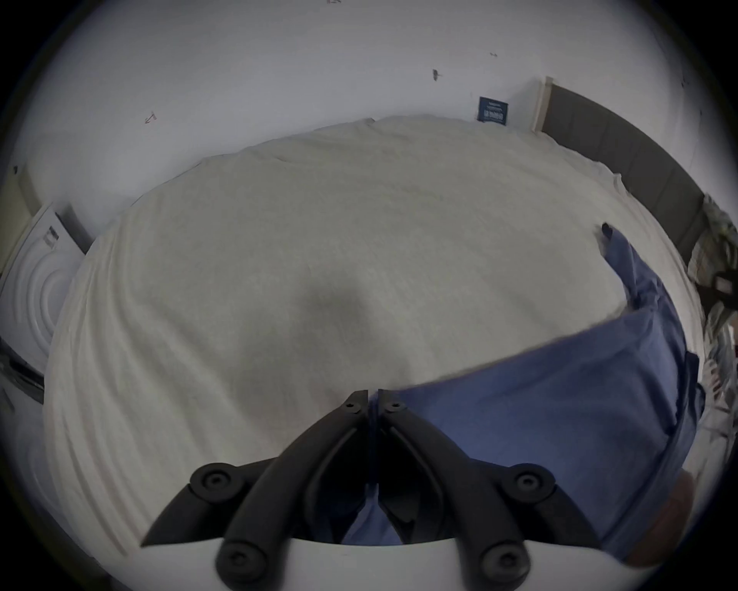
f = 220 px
<question>distance from camera to the surface at x=489, y=304?</question>
<answer>about 16.3 cm</answer>
<question>The surface at x=312, y=197 — depth?</question>
<answer>about 25.4 cm</answer>
<question>How far into the scene is the surface at x=486, y=359, counting from the camera?</question>
<answer>about 14.0 cm</answer>
<question>What's the depth to the surface at x=353, y=263?</question>
<answer>about 18.9 cm</answer>
<question>The surface at x=365, y=234 vs the surface at x=367, y=325: is the first one farther from the camera? Write 1 for yes and 0 for no.</question>
<answer>1</answer>
<question>What depth does the camera see the surface at x=551, y=239 at?</question>
<answer>about 20.6 cm</answer>
